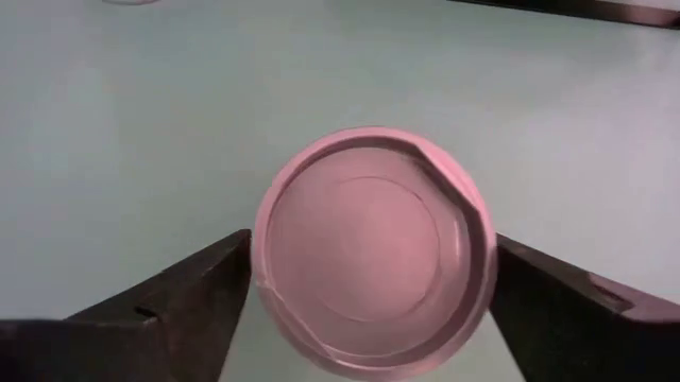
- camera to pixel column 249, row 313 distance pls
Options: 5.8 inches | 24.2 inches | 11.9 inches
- 5.8 inches
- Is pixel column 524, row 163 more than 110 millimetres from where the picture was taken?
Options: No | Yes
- Yes
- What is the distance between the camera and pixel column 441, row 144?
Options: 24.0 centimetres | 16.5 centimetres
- 16.5 centimetres
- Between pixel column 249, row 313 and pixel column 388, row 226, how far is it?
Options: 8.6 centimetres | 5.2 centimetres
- 8.6 centimetres
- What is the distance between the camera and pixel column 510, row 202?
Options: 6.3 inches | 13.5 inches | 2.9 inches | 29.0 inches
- 6.3 inches
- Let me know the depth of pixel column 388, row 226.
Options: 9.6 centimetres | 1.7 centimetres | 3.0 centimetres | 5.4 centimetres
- 9.6 centimetres
